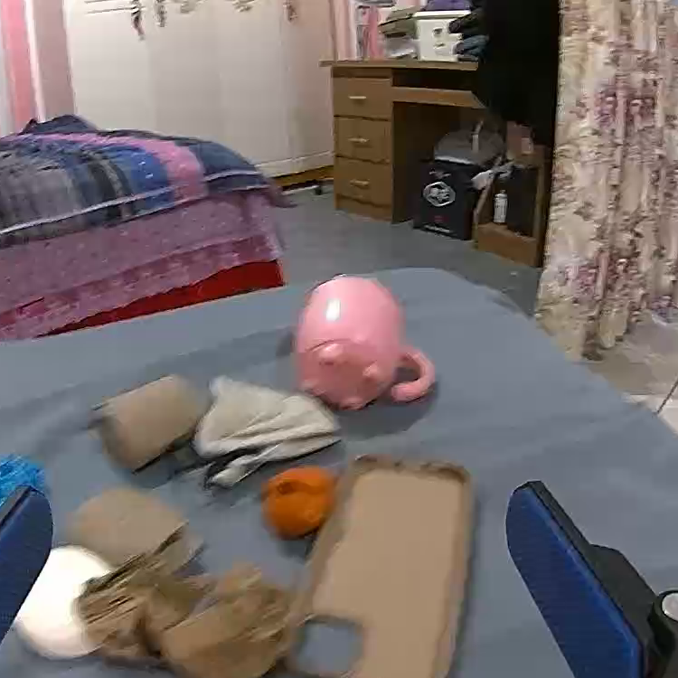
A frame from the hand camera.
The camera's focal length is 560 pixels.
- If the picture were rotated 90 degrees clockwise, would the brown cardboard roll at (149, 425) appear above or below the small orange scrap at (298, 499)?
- Above
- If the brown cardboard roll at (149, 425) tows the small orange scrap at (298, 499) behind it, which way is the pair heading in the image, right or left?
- Left
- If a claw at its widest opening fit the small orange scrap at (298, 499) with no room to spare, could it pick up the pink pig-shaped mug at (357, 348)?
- No
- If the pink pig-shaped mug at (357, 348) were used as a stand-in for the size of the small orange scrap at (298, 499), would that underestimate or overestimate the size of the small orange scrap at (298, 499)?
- Overestimate
